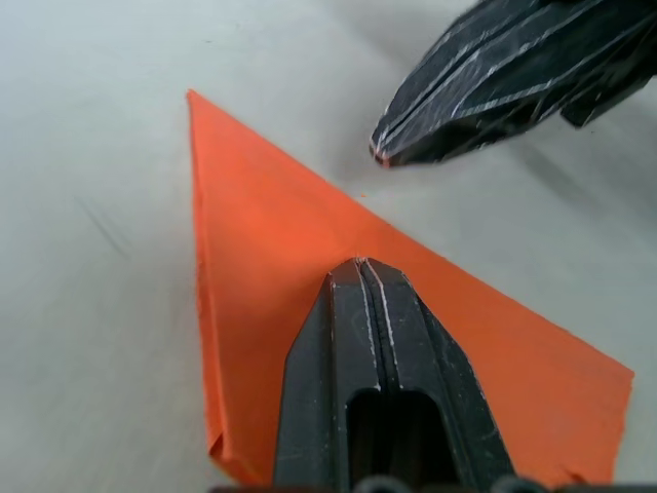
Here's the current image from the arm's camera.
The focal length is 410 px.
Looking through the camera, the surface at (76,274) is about 9 cm away.
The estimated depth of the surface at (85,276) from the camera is 9 cm.
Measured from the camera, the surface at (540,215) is 13 cm away.
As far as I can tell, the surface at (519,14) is 9 cm from the camera.
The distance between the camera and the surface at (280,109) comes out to 13 cm.
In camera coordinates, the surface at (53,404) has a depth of 8 cm.
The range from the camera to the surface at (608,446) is 9 cm.
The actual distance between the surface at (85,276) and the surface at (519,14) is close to 12 cm.
